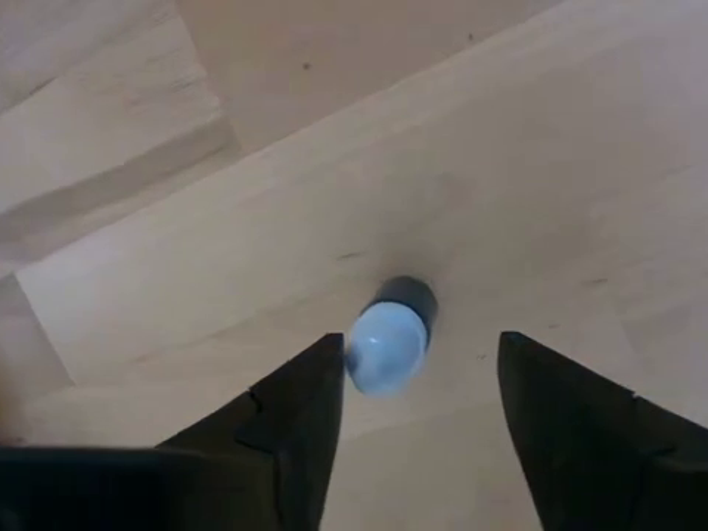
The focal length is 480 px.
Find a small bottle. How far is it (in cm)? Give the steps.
Location: (391, 332)
Endpoints: (352, 326), (428, 345)
Size in pixels = sqrt((428 - 352)**2 + (345 - 326)**2) = 78 px
Real size ~ 2.0 cm
Depth = focal length * real size / size in pixels = 480 * 2.0 / 78 = 12.3 cm
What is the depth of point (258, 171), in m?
0.142
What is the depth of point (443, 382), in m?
0.147
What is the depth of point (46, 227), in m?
0.161
